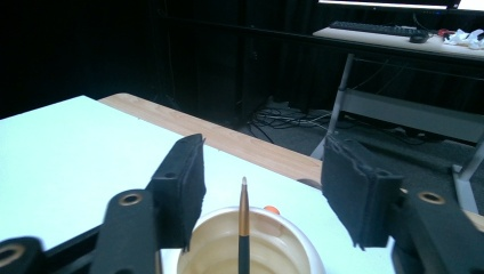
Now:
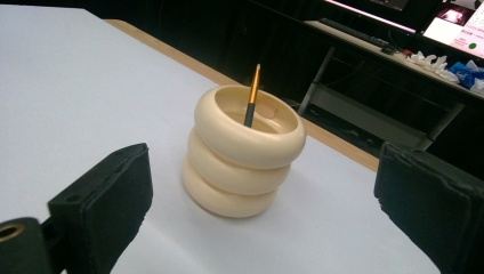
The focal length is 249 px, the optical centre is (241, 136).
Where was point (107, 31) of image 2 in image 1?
[101, 113]
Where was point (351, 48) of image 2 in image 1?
[372, 50]
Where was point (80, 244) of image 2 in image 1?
on the gripper
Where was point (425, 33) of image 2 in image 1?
[459, 6]
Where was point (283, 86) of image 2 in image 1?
[308, 97]
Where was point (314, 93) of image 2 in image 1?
[343, 100]
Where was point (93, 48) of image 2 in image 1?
[84, 144]
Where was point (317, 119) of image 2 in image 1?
[354, 124]
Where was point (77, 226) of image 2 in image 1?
on the gripper
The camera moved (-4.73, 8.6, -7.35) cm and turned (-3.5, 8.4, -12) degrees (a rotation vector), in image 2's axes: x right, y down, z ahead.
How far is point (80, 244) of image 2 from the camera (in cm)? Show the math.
Match in image 1: it moves with the camera, so can't triangulate
Depth by eye ≈ 5.7 cm
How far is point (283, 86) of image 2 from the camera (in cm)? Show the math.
Match in image 1: (308, 97)
Lens distortion: small
With the camera's turn undone = (308, 97) rotated by (3.5, -8.4, 12) degrees = (279, 94)
Parallax in y = 94 - 86 = 8 px, too small to triangulate
Depth by eye ≈ 215.7 cm
